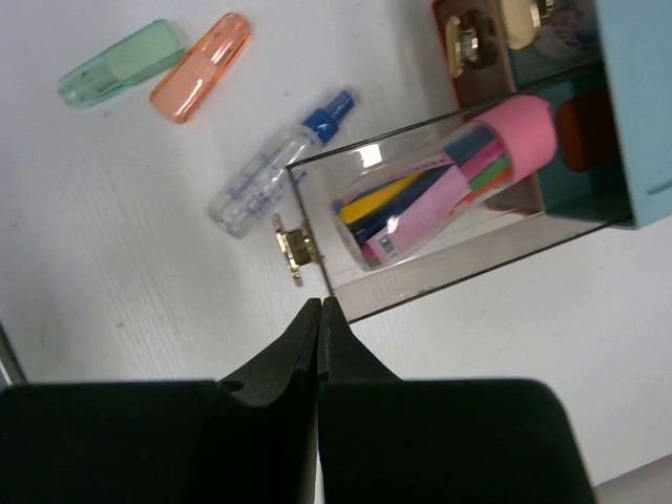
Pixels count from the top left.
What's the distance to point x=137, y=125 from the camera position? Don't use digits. Eleven inches
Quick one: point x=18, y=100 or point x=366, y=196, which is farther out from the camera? Point x=18, y=100
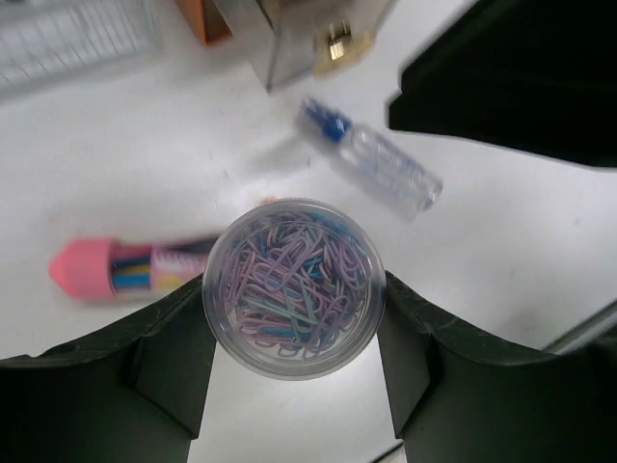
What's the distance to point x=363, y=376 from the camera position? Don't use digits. Twelve inches
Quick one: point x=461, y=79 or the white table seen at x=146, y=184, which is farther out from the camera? The white table seen at x=146, y=184
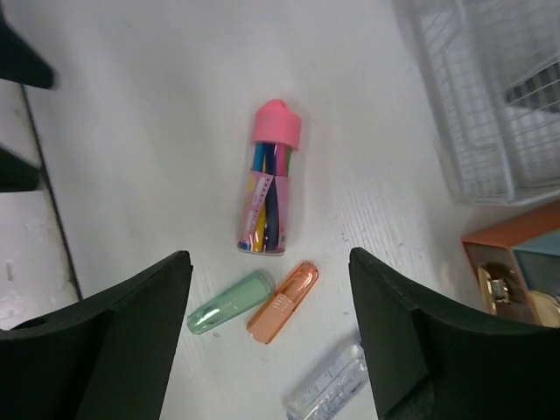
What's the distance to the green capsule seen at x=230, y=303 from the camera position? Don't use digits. Twelve inches
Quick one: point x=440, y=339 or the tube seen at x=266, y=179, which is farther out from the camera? The tube seen at x=266, y=179
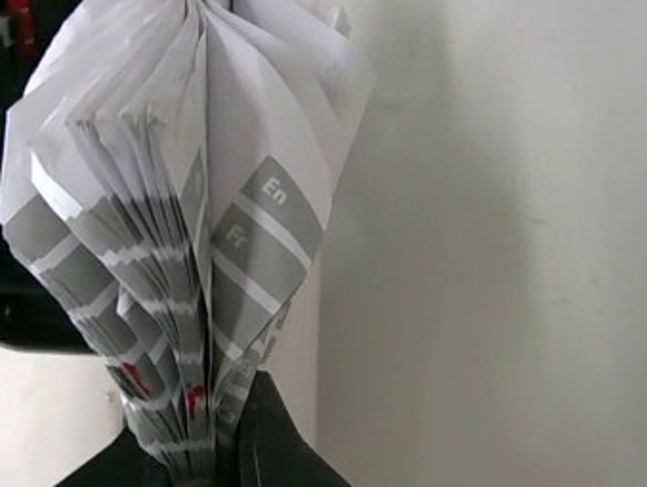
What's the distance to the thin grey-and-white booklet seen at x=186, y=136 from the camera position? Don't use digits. Four inches
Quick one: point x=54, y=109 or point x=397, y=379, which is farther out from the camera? Point x=397, y=379
